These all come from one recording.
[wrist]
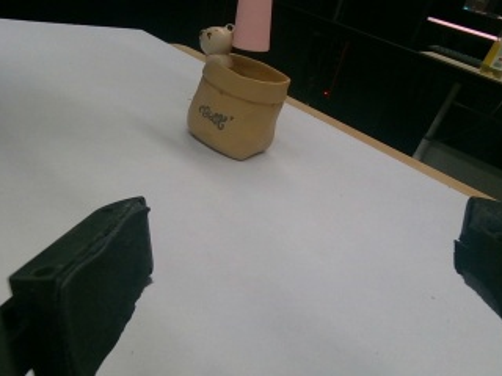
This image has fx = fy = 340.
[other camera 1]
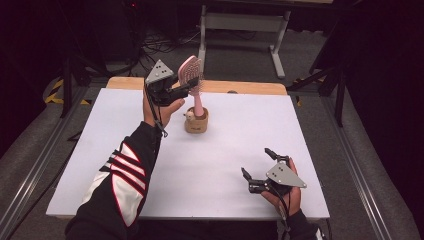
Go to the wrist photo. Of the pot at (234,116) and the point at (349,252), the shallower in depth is the point at (349,252).
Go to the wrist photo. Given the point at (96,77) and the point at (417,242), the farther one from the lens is the point at (96,77).
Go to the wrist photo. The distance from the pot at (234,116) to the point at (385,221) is 16.0 cm.
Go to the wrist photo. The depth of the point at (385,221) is 29.1 cm.
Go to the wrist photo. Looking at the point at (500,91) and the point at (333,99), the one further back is the point at (333,99).
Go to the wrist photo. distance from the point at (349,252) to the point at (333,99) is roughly 179.5 cm
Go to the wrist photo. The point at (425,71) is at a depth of 102.4 cm.
